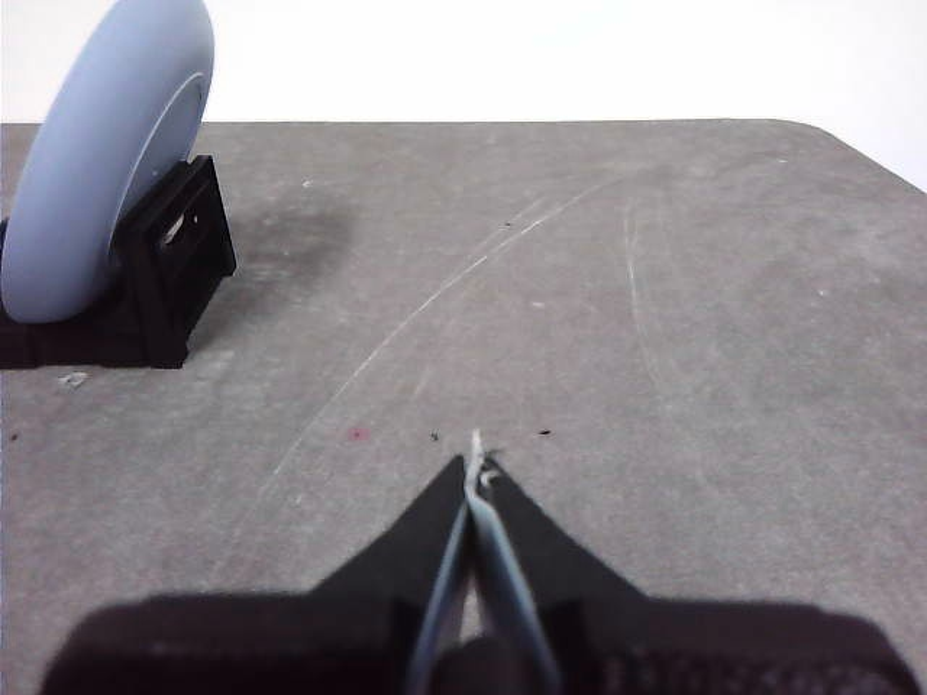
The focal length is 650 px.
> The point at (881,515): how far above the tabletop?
Approx. 0.0 centimetres.
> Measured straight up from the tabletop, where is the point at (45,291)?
Approx. 5.9 centimetres.
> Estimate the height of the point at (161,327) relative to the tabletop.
Approx. 2.4 centimetres.
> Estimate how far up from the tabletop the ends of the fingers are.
Approx. 11.4 centimetres.
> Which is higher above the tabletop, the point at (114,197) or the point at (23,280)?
The point at (114,197).
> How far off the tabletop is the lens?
Approx. 21.1 centimetres.
